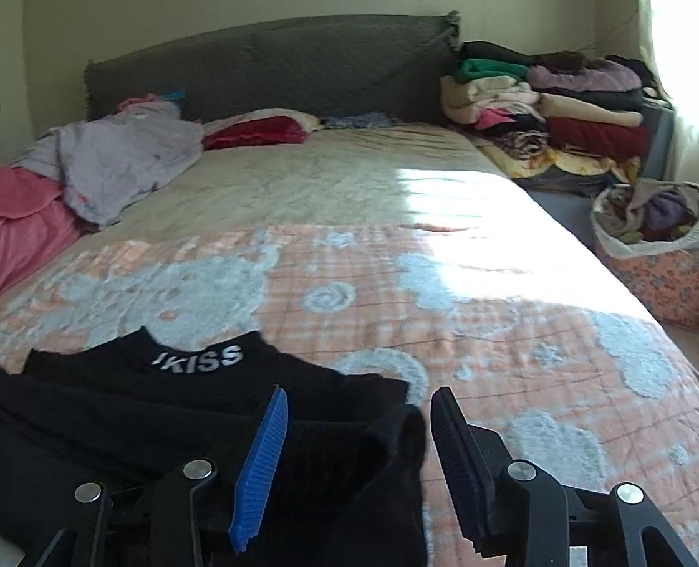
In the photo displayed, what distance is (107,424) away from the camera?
0.24m

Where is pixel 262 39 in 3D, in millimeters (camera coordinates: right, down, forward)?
(-465, -1302, 1704)

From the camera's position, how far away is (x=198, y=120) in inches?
71.89

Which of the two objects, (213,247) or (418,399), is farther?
(213,247)

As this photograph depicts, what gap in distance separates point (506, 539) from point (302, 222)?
0.65m

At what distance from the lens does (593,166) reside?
51.74 inches

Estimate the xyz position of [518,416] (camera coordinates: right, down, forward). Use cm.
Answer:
(13.9, 10.9, 28.1)

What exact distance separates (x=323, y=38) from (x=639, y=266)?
1783 mm

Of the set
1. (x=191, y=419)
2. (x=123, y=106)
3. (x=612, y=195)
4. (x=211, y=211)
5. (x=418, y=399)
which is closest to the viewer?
(x=191, y=419)

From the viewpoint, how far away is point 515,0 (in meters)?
1.67

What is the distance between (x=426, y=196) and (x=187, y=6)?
81.70 inches

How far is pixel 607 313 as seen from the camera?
1.283 ft

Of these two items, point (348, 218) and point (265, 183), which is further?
point (265, 183)

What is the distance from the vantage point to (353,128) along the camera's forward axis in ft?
5.42

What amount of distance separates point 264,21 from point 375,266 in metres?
2.01

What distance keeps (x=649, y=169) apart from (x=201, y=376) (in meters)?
1.81

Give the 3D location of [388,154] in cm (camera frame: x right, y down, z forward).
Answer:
(11.8, -39.5, 112.7)

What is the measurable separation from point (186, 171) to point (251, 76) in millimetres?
923

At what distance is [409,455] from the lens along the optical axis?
24.1 centimetres

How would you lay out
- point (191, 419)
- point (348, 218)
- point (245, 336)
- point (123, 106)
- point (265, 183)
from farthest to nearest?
1. point (123, 106)
2. point (265, 183)
3. point (348, 218)
4. point (245, 336)
5. point (191, 419)

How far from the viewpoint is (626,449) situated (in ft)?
0.75

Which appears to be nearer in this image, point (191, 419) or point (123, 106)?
point (191, 419)

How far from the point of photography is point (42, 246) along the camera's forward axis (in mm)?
637
